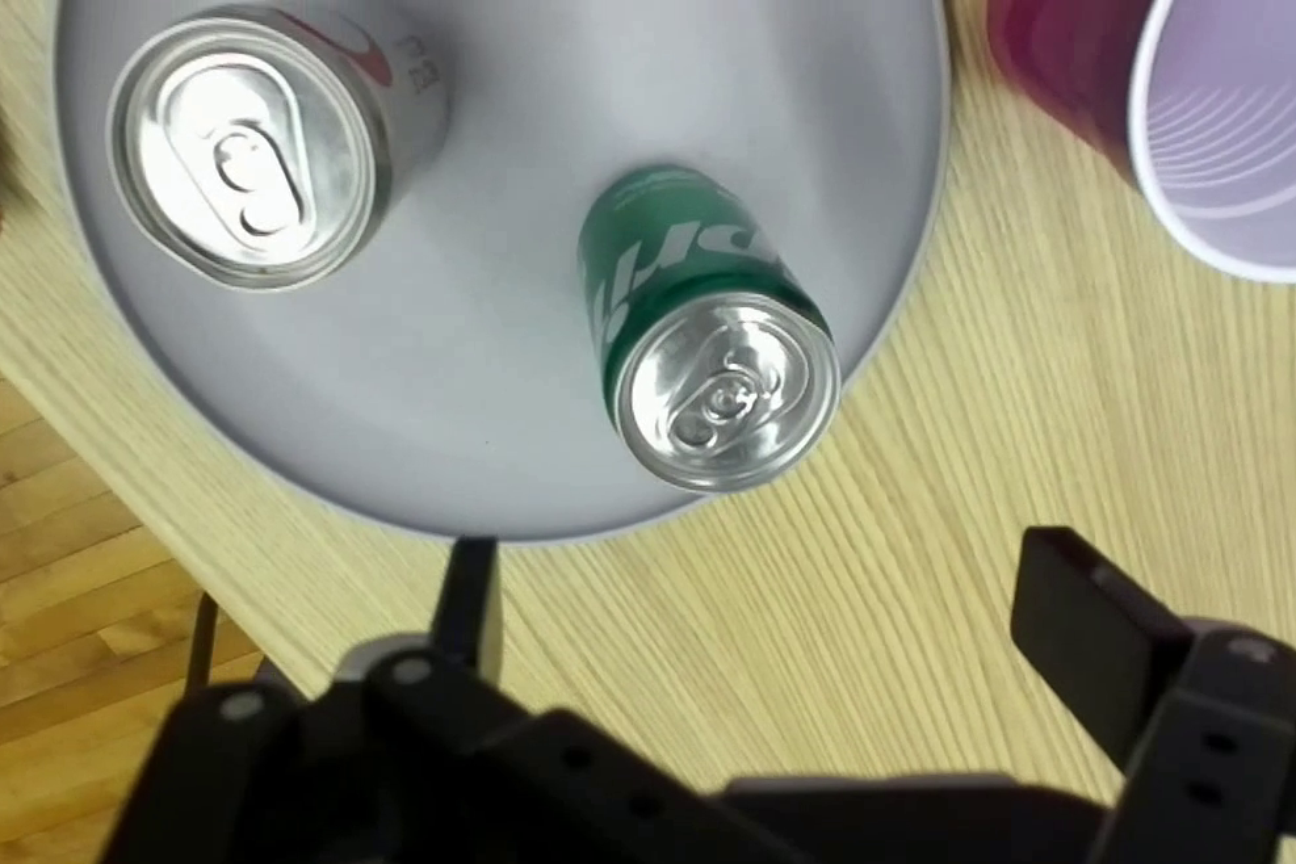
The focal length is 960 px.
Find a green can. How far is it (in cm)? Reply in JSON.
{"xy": [712, 336], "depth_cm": 21.4}
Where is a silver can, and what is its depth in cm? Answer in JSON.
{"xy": [281, 100], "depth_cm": 19.2}
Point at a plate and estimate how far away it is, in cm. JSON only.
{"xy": [397, 378], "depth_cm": 33.4}
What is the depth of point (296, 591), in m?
0.381
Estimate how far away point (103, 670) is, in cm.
139.2
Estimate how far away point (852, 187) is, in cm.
30.3
